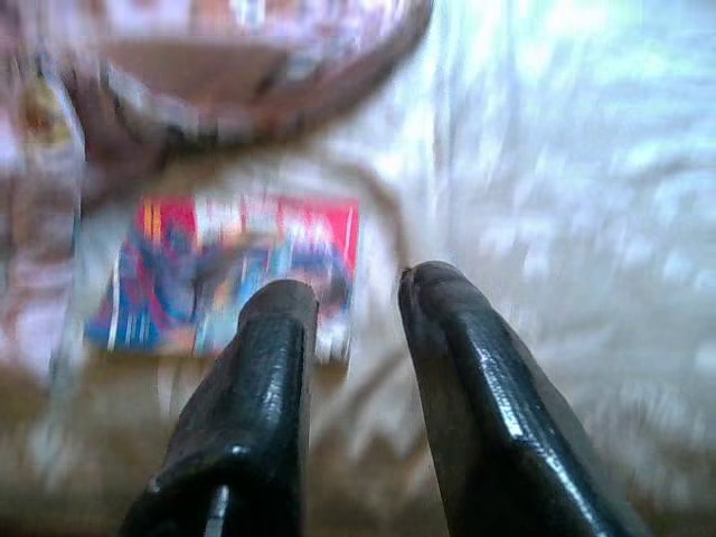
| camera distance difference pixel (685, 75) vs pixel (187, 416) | 41 cm. |
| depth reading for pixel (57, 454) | 35 cm. |
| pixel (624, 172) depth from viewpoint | 41 cm. |
